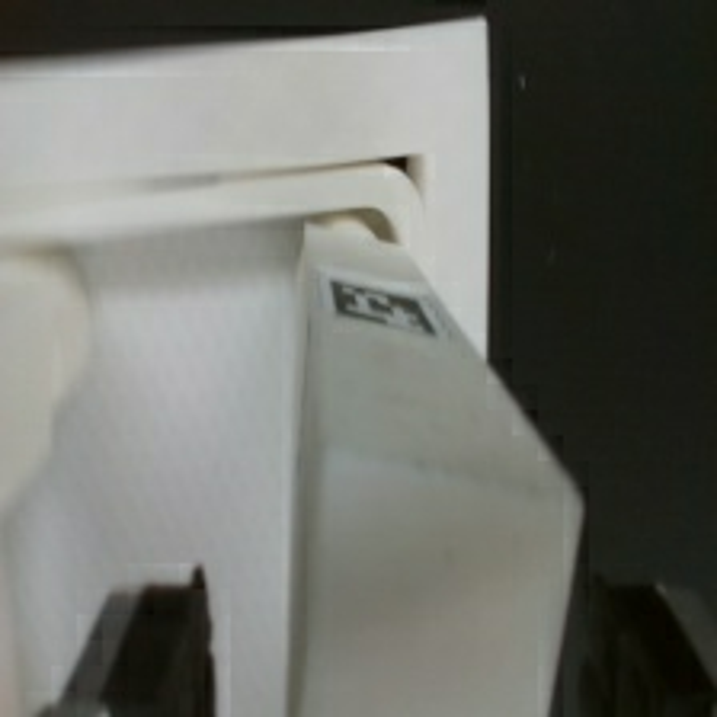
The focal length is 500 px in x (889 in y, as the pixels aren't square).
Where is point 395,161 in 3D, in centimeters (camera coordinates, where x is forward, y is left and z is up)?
(15.8, -1.0, 3.4)

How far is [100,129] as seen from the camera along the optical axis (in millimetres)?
143

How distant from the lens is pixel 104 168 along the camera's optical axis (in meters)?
0.145

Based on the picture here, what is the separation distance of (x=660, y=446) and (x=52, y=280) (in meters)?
0.226

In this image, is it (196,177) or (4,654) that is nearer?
(196,177)

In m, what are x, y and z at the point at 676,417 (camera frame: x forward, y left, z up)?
(0.210, -0.130, -0.015)

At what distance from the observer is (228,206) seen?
15.1 cm

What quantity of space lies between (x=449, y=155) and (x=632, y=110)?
0.274 ft

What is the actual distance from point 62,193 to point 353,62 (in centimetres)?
8.6

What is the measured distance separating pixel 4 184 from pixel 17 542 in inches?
3.12

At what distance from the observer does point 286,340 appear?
18.5 cm

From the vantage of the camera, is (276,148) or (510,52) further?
(510,52)

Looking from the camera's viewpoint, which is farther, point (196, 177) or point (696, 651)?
point (196, 177)

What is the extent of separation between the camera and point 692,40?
7.47 inches

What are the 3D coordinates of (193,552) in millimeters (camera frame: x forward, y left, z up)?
(191, 64, -42)

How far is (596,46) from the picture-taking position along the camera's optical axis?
0.186 meters

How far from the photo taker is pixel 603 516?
0.212m

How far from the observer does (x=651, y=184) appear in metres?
0.195

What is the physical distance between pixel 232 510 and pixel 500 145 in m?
0.126

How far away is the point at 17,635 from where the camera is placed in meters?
0.183

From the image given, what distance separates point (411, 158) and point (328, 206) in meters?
0.027

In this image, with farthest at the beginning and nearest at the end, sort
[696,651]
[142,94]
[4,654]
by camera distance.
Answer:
[4,654]
[142,94]
[696,651]

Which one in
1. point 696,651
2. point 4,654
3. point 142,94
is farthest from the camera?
point 4,654
